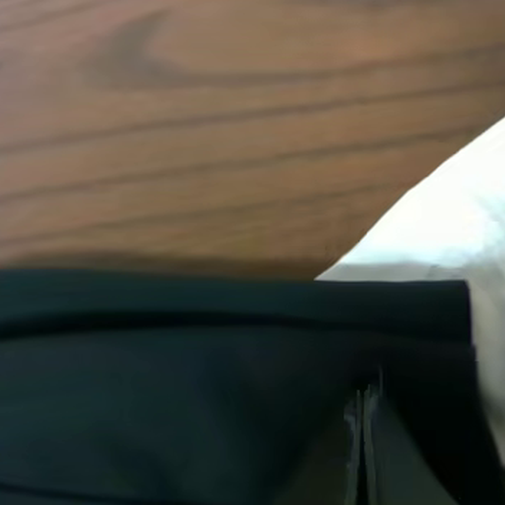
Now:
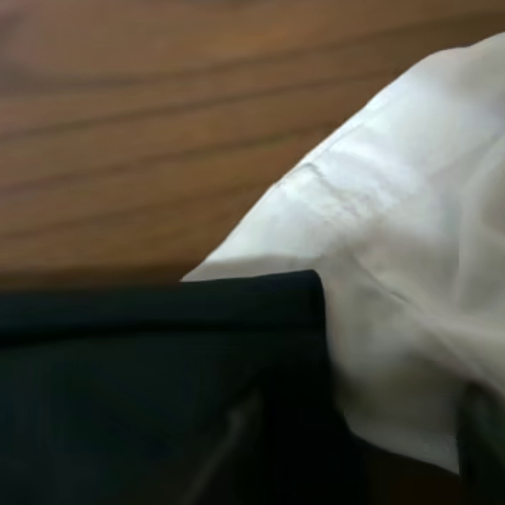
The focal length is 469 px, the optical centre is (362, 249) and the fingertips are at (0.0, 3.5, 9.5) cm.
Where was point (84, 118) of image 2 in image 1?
[218, 113]
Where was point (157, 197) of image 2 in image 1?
[287, 193]
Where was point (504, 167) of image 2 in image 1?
out of view
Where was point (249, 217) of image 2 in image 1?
[385, 220]
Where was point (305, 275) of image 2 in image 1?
[458, 285]
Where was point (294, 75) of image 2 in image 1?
[431, 80]
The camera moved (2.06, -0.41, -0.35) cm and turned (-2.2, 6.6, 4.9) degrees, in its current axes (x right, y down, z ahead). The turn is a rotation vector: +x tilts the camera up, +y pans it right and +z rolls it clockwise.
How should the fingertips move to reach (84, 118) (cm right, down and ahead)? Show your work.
In image 1: (218, 113)
Lens distortion: small
With the camera's turn undone = (218, 113) rotated by (2.2, -6.6, -4.9) degrees = (142, 103)
Disparity in x = 142 − 84 = 58 px
Pixels from centre = 142 − 362 = -220 px
Depth = (focal length × move right − pixels from centre × move ahead) / disparity = (469 × 2.06 − (-220) × (-0.35)) / 58 = (966.14 − 77) / 58 = 889.14 / 58 = 15.3 cm
Right of the camera = (x − centre x) × depth / focal length = (84 − 362) × 15.3 / 469 = -9.1 cm
Down from the camera = (y − centre y) × depth / focal length = (118 − 249) × 15.3 / 469 = -4.3 cm
Offset = (right, down, depth) − fingertips = (-9.1, -4.3, 15.3) − (0.0, 3.5, 9.5) = (-9.1, -7.8, 5.8) cm
Would closing now pinch that exact spot? no
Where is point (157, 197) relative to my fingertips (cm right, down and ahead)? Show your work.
In image 1: (287, 193)
Lens distortion: small
With the camera's turn undone = (287, 193) rotated by (2.2, -6.6, -4.9) degrees = (224, 182)
Disparity in x = 224 − 157 = 67 px
Pixels from centre = 224 − 362 = -138 px
Depth = (focal length × move right − pixels from centre × move ahead) / disparity = (469 × 2.06 − (-138) × (-0.35)) / 67 = (966.14 − 48.3) / 67 = 917.84 / 67 = 13.7 cm
Right of the camera = (x − centre x) × depth / focal length = (157 − 362) × 13.7 / 469 = -6.0 cm
Down from the camera = (y − centre y) × depth / focal length = (197 − 249) × 13.7 / 469 = -1.5 cm
Offset = (right, down, depth) − fingertips = (-6.0, -1.5, 13.7) − (0.0, 3.5, 9.5) = (-6.0, -5.0, 4.2) cm
Would closing now pinch that exact spot? no
